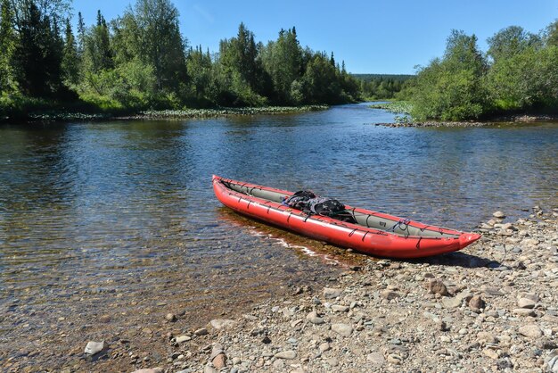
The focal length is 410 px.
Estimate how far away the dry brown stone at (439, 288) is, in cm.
698.4
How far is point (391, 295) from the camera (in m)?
6.957
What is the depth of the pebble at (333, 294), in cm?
725.4
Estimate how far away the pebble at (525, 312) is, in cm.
606.2
